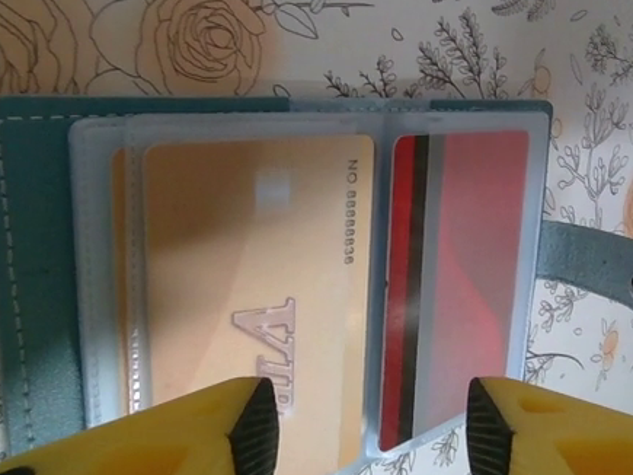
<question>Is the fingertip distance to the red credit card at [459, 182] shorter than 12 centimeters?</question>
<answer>Yes.</answer>
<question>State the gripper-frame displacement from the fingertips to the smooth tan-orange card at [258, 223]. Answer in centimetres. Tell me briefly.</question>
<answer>2.3 centimeters left, 1.5 centimeters up and 3.3 centimeters forward in the gripper frame.</answer>
